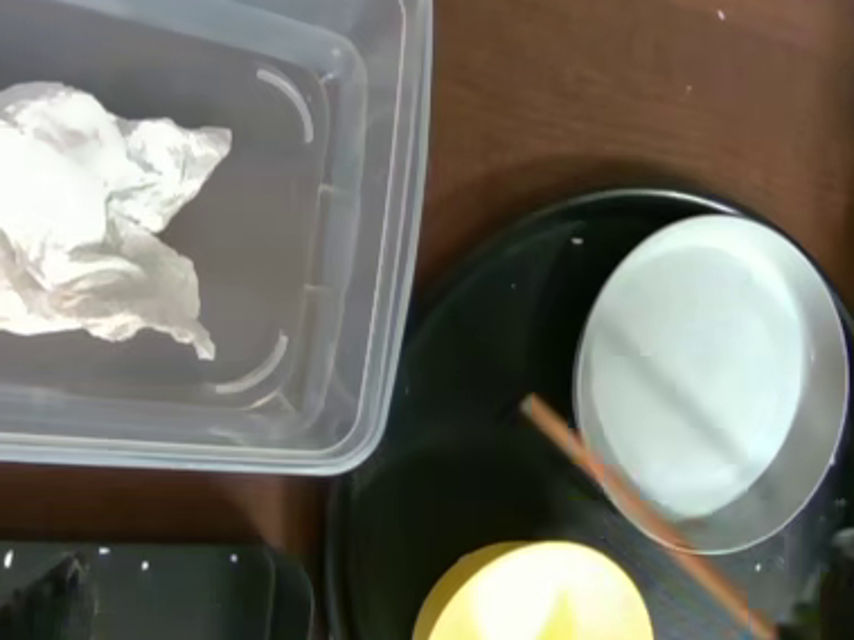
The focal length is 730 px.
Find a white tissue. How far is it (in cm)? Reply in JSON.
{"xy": [66, 219], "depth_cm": 27.1}
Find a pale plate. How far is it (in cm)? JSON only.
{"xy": [708, 377], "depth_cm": 42.4}
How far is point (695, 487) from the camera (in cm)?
41.9
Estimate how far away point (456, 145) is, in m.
0.375
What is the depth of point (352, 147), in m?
0.341
